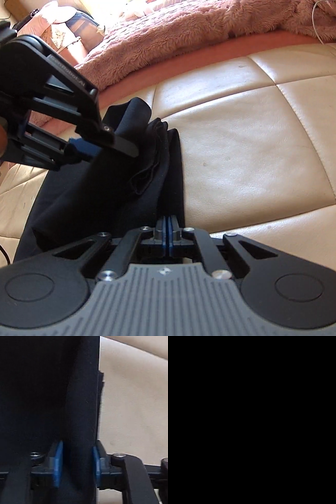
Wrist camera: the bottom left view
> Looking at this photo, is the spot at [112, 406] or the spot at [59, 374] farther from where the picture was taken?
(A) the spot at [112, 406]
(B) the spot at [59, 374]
A
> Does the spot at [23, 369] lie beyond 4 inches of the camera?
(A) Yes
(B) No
A
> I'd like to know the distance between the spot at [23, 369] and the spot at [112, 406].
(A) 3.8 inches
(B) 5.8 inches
A
